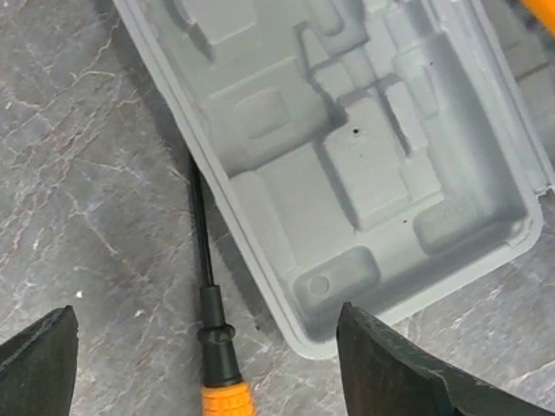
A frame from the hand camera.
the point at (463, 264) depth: 247 mm
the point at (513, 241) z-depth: 252 mm
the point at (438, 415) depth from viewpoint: 85 mm
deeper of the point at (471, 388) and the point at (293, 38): the point at (293, 38)
